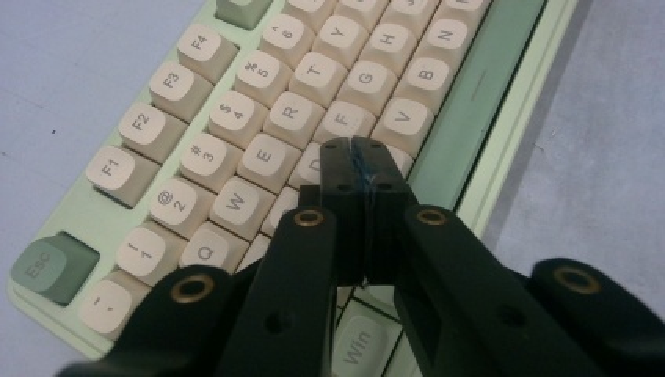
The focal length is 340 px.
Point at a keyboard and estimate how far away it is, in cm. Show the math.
Pixel: (236, 134)
Opposite edges: (53, 210), (555, 49)
Size in pixels = sqrt((555 - 53)**2 + (210 - 49)**2) = 527 px
True size ~ 19.8 cm
Distance from the camera = focal length * true size / size in pixels = 340 * 19.8 / 527 = 12.8 cm
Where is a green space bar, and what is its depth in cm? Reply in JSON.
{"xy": [471, 101], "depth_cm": 11.7}
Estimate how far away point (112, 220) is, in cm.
12.2
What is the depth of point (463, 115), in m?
0.12
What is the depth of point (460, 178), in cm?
11.0
